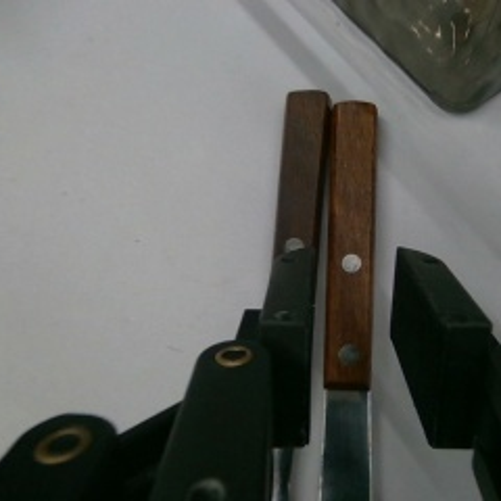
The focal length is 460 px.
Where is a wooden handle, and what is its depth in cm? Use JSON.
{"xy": [353, 117], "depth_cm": 15.5}
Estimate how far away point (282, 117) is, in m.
0.169
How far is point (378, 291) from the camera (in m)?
0.144
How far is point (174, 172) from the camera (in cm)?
16.4
